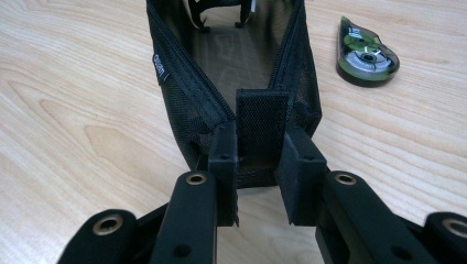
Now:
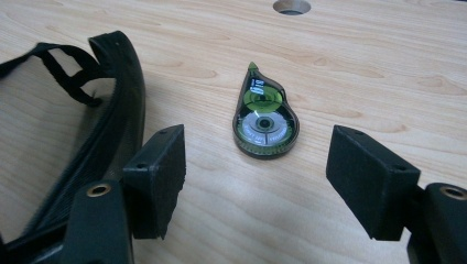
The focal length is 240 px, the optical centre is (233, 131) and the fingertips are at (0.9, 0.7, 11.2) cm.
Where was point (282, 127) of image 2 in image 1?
[385, 60]
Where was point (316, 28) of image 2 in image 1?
out of view
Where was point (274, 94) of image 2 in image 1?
[371, 38]
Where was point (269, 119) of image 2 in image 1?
[371, 55]
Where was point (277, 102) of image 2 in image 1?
[375, 43]
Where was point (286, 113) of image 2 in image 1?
[386, 52]
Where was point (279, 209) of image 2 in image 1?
[387, 120]
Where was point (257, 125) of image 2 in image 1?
[362, 58]
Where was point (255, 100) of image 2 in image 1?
[354, 41]
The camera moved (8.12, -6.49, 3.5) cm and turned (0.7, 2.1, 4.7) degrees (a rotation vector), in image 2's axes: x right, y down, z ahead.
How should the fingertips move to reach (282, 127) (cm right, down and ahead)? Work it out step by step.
Match in image 1: (385, 60)
Lens distortion: small
Corrected for the turn = (385, 60) rotated by (-0.7, -2.1, -4.7) degrees = (366, 53)
Disparity in x = 366 - 282 = 84 px
Pixels from centre = 366 - 233 = 133 px
Depth = (focal length * move right - pixels from centre * move ahead) / disparity = (240 * 8.12 - 133 * 3.5) / 84 = (1948.8 - 465.5) / 84 = 1483.3 / 84 = 17.7 cm
Right of the camera = (x - centre x) * depth / focal length = (282 - 233) * 17.7 / 240 = 3.6 cm
Down from the camera = (y - centre y) * depth / focal length = (127 - 131) * 17.7 / 240 = -0.3 cm
Offset = (right, down, depth) - fingertips = (3.6, -0.3, 17.7) - (0.9, 0.7, 11.2) = (2.7, -1.0, 6.5) cm
Is that point where the fingertips would close? no
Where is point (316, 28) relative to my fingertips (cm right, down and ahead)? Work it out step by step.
Match in image 1: out of view, so can't triangulate
Depth by eye: about 28.0 cm
Right of the camera: about 9.8 cm
Down from the camera: about -12.2 cm
Offset = (right, down, depth) - fingertips = (9.8, -12.2, 28.0) - (0.9, 0.7, 11.2) = (8.9, -12.9, 16.8) cm
Is that point where the fingertips would close? no
